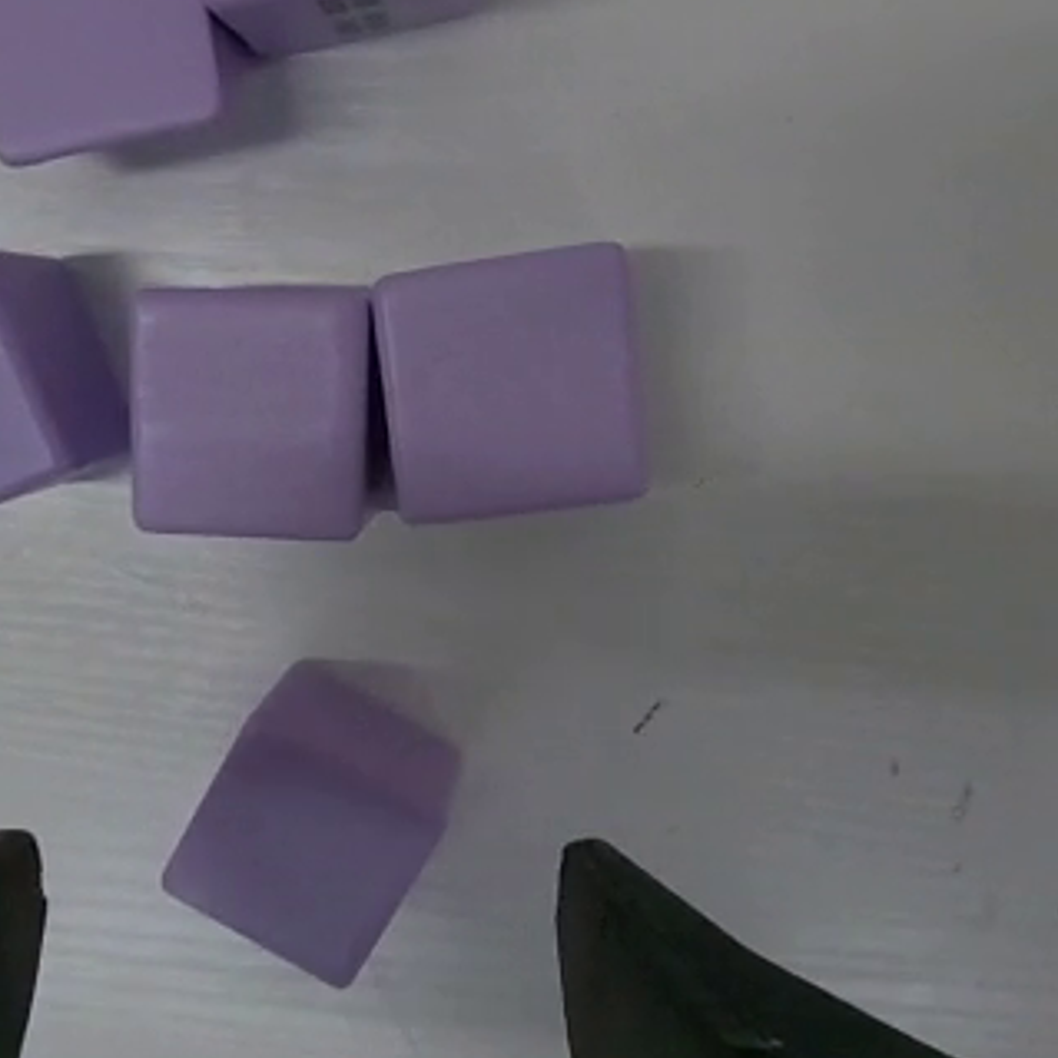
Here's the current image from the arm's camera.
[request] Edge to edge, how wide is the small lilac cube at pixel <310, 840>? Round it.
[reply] 3 centimeters
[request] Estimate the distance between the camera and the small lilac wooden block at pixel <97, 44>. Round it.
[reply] 16 centimeters
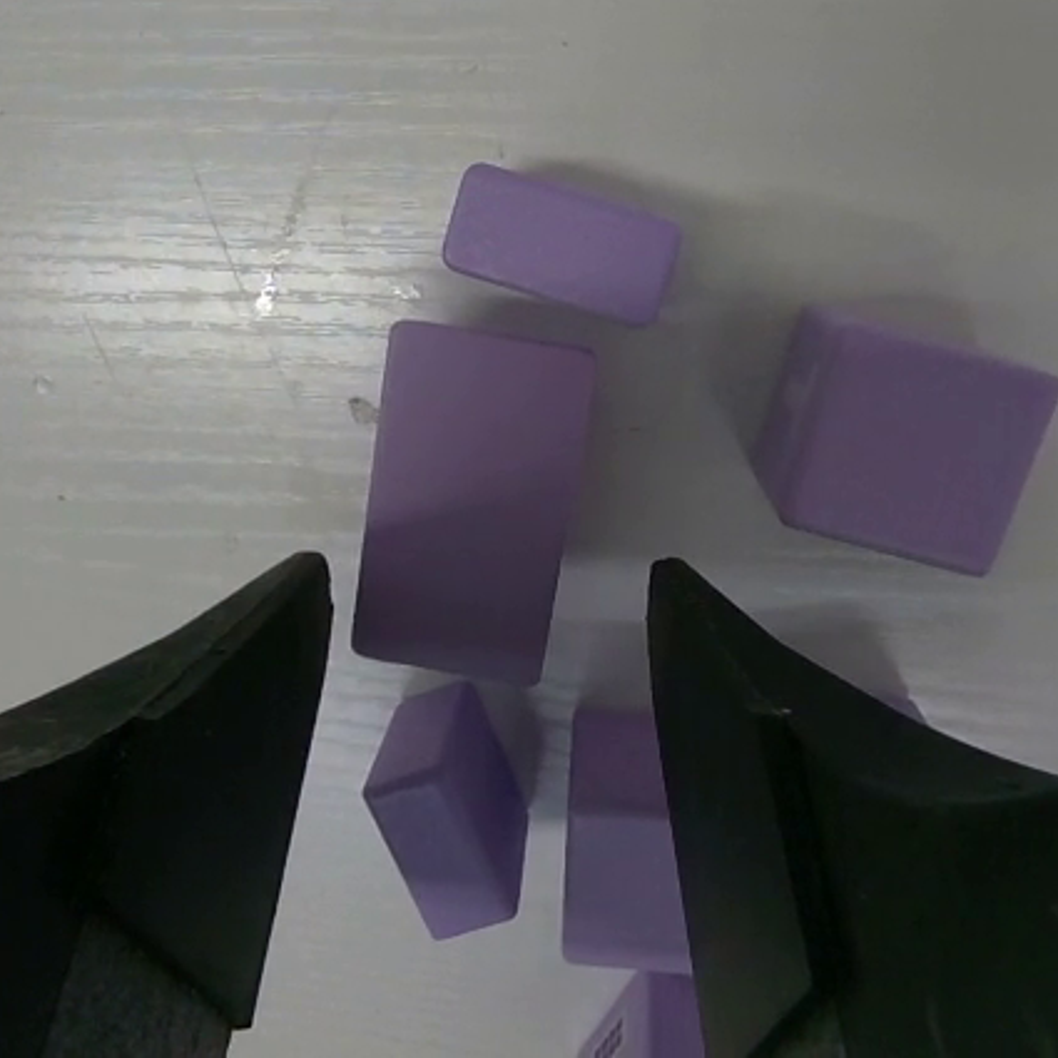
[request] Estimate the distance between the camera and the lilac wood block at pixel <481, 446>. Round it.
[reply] 12 centimeters
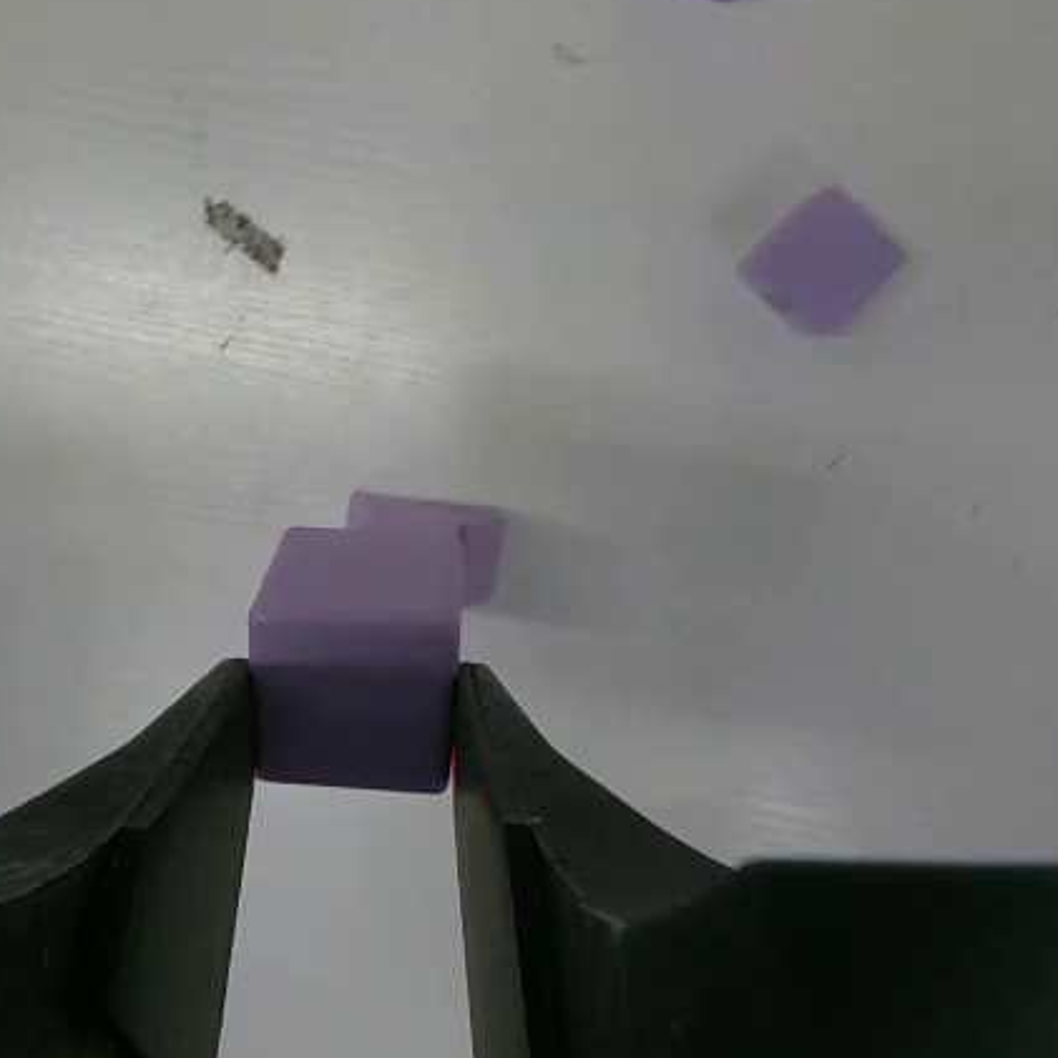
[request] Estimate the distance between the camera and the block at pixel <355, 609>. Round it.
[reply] 13 centimeters
